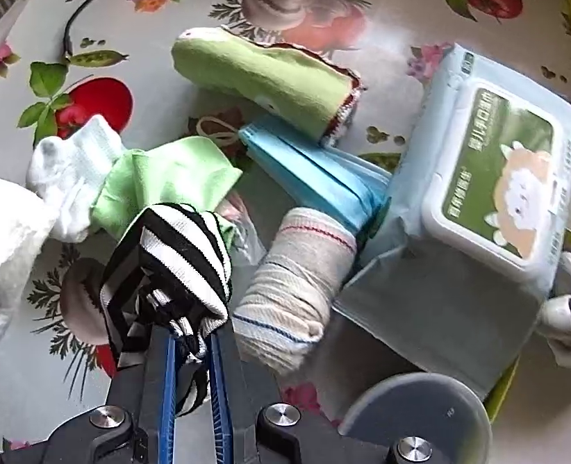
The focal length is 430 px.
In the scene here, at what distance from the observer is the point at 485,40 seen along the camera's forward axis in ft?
0.944

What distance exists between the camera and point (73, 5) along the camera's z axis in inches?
12.52

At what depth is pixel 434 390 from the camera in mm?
162

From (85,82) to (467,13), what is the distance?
1.041 ft

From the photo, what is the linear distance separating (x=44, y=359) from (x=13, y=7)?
1.249ft

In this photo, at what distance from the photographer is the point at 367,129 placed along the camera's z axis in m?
0.266

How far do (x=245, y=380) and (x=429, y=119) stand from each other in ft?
0.554

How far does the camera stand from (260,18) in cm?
30.2

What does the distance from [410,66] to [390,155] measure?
0.076m

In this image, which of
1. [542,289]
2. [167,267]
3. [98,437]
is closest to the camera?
[98,437]

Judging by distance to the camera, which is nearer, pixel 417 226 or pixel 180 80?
pixel 417 226

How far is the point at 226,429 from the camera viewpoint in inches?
3.08

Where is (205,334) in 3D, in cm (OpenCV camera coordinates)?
(-2.1, 2.8, 11.1)

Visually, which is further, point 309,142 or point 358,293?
point 309,142

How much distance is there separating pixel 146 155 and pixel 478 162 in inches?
6.74

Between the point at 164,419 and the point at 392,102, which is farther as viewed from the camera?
the point at 392,102

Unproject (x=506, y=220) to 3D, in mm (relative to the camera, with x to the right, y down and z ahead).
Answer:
(100, -4, 174)

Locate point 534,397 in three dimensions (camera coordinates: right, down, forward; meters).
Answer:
(0.151, 0.094, 0.206)

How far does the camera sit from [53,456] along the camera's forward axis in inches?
2.38

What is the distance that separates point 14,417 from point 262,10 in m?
0.350

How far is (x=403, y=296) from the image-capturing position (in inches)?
7.69

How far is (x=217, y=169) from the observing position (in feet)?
0.750

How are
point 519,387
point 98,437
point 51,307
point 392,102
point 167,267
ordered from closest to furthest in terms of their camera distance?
point 98,437, point 167,267, point 519,387, point 51,307, point 392,102
